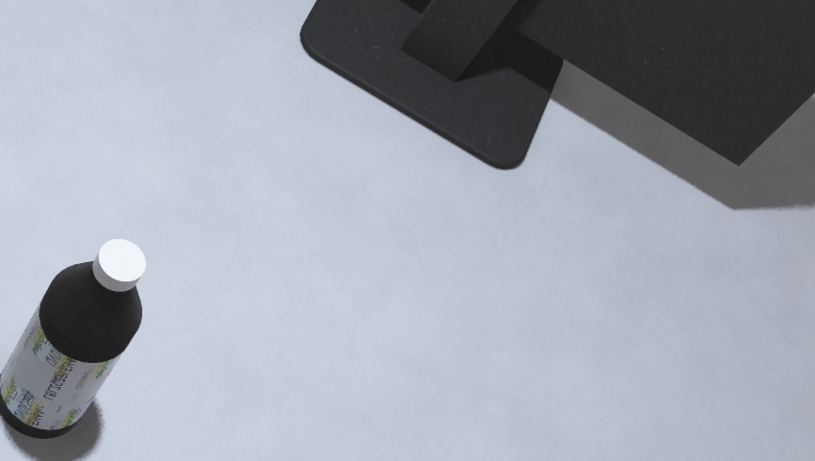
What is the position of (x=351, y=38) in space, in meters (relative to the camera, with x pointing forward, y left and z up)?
(1.572, 0.048, 0.162)

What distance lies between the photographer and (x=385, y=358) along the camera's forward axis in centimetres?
142.8

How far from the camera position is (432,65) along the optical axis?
159.1 centimetres

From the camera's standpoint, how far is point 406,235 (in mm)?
1500

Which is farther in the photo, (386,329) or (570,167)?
(570,167)

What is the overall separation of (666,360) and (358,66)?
35.6cm

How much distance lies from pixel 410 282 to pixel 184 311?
0.650ft

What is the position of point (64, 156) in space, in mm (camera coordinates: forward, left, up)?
(1400, 258, 56)

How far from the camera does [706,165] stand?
1.690m

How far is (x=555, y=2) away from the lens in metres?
1.530

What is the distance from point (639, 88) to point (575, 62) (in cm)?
5.9

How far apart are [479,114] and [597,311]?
7.79 inches

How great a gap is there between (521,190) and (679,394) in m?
0.216

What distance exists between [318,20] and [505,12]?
162mm

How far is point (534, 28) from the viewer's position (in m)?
1.558

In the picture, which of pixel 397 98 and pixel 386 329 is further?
pixel 397 98

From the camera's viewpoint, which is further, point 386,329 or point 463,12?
point 463,12

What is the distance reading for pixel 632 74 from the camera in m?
1.559

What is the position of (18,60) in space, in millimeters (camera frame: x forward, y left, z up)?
(1427, 299, 130)

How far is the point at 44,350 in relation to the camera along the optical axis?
118.8cm

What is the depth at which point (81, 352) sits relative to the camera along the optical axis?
1173 millimetres
